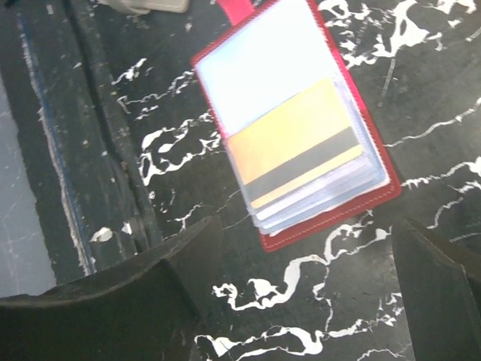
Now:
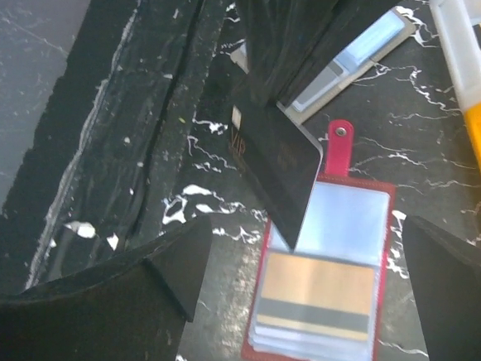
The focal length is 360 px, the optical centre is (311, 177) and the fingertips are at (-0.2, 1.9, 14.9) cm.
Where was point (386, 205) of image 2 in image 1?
[306, 5]
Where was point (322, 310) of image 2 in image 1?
[307, 153]
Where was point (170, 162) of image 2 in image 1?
[128, 134]
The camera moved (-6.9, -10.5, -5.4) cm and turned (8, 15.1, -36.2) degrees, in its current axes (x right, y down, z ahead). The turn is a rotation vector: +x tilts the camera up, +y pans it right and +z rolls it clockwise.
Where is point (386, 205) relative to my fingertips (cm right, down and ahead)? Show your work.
Match in image 1: (306, 5)
Lens distortion: small
Without the rotation = (306, 5) rotated by (-8, -15.1, 36.2) degrees = (302, 60)
Disparity in y = 60 - 205 = -145 px
Pixels from centre = 60 - 177 = -117 px
Depth = (focal length * move down - pixels from centre * move ahead) / disparity = (360 * (-10.5) - (-117) * (-5.4)) / (-145) = (-3780 - 631.8) / (-145) = -4411.8 / (-145) = 30.4 cm
Right of the camera = (x - centre x) * depth / focal length = (386 - 311) * 30.4 / 360 = 6.3 cm
Down from the camera = (y - centre y) * depth / focal length = (205 - 177) * 30.4 / 360 = 2.4 cm
Offset = (right, down, depth) - fingertips = (6.3, 2.4, 30.4) - (-0.2, 1.9, 14.9) = (6.5, 0.5, 15.5) cm
Between the fingers? no
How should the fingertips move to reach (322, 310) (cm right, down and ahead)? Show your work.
Match in image 1: (307, 153)
Lens distortion: small
Without the rotation = (307, 153) rotated by (-8, -15.1, 36.2) degrees = (216, 173)
Disparity in y = 173 - 310 = -137 px
Pixels from centre = 173 - 177 = -4 px
Depth = (focal length * move down - pixels from centre * move ahead) / disparity = (360 * (-10.5) - (-4) * (-5.4)) / (-137) = (-3780 - 21.6) / (-137) = -3801.6 / (-137) = 27.7 cm
Right of the camera = (x - centre x) * depth / focal length = (322 - 311) * 27.7 / 360 = 0.8 cm
Down from the camera = (y - centre y) * depth / focal length = (310 - 177) * 27.7 / 360 = 10.2 cm
Offset = (right, down, depth) - fingertips = (0.8, 10.2, 27.7) - (-0.2, 1.9, 14.9) = (1.0, 8.3, 12.8) cm
Between the fingers? no
